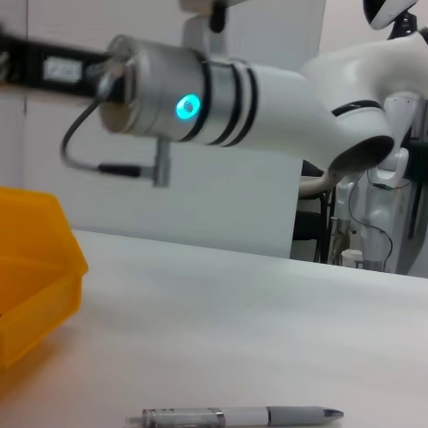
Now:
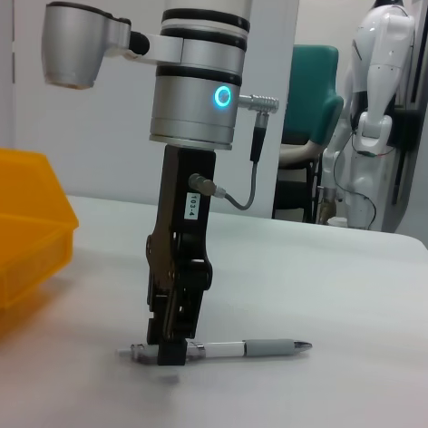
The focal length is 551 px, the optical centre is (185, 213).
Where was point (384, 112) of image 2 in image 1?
[401, 145]
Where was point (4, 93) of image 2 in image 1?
[16, 126]
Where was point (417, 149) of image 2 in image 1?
out of view
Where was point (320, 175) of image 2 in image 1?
[333, 206]
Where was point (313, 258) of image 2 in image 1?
[335, 306]
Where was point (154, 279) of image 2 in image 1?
moved
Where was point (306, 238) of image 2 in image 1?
[326, 282]
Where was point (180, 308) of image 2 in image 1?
moved
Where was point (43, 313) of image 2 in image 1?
[48, 368]
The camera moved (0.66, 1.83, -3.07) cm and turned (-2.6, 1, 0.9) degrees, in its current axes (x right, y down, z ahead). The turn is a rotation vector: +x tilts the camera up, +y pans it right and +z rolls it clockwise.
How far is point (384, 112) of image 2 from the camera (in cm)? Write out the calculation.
Same point in image 1: (401, 145)
Lens distortion: small
With the camera's turn undone = (401, 145) rotated by (2.6, -1, -0.9) degrees = (390, 117)
Disparity in x = 390 − 384 = 6 px, too small to triangulate
Depth by eye ≈ 186.1 cm
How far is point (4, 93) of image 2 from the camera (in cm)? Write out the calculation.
Same point in image 1: (16, 126)
Lens distortion: small
With the camera's turn undone = (16, 126) rotated by (2.6, -1, -0.9) degrees = (2, 102)
Disparity in y = 102 − 93 = 9 px, too small to triangulate
Depth by eye ≈ 80.4 cm
